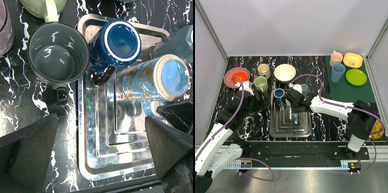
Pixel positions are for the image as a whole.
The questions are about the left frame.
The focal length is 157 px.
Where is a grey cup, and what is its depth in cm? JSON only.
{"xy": [187, 40], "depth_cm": 30.0}
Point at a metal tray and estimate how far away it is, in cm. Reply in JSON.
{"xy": [107, 157], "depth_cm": 34.3}
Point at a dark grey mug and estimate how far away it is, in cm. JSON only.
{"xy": [57, 54], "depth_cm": 30.4}
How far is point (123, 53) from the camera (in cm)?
27.0
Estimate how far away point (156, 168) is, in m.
0.118
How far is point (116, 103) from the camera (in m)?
0.356
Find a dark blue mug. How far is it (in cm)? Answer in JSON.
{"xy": [115, 42], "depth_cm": 26.8}
